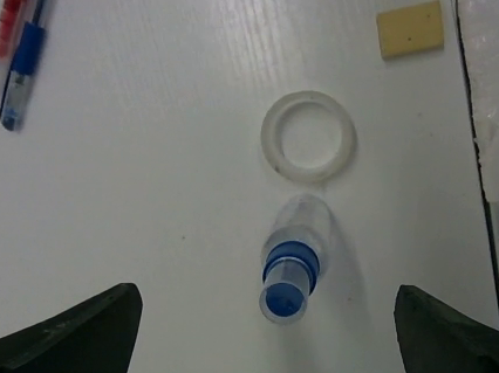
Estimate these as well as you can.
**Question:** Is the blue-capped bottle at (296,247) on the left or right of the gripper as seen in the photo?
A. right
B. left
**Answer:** A

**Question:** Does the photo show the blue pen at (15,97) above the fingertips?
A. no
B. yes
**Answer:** B

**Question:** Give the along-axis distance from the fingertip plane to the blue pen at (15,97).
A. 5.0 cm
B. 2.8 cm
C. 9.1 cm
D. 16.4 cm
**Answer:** D

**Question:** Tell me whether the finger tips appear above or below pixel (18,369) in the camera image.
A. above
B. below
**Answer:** A

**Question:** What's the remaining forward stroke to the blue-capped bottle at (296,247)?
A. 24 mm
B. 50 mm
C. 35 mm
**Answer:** C

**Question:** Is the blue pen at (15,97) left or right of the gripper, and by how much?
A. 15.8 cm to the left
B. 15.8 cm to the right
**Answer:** A

